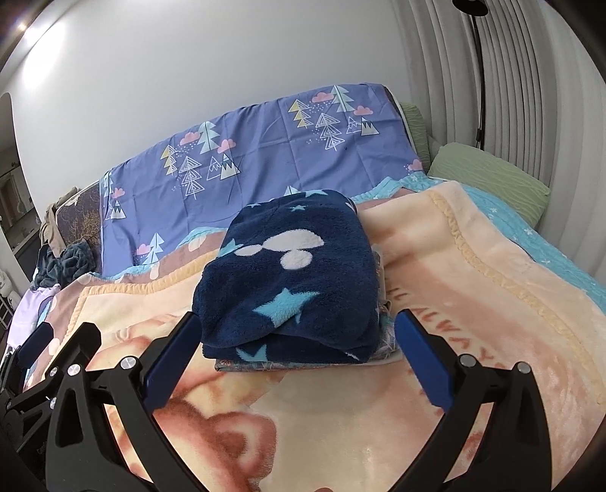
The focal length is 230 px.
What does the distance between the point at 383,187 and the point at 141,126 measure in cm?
111.5

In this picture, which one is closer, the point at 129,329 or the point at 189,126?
the point at 129,329

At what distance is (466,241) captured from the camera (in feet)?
1.30

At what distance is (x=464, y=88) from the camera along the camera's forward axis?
656 millimetres

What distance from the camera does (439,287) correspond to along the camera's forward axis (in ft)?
1.07

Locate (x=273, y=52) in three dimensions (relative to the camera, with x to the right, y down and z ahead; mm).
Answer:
(-119, -877, 786)

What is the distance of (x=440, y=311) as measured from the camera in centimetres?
28.5

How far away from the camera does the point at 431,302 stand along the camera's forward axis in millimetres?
305

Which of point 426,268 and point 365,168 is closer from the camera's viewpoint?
point 426,268

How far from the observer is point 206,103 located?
0.84 meters

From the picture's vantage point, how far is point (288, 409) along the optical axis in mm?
207

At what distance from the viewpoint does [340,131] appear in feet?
2.79

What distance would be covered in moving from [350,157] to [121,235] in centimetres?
102.0

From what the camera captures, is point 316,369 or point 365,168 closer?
point 316,369

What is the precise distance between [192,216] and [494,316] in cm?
95.2

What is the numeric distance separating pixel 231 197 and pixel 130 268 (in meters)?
0.49

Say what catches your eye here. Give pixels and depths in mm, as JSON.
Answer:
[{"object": "folded navy fleece garment", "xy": [295, 273], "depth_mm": 220}, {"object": "green pillow", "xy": [492, 178], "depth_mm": 527}, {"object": "peach blanket", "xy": [436, 288], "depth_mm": 328}]

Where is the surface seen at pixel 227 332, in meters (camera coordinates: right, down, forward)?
(-0.072, 0.086, 0.213)
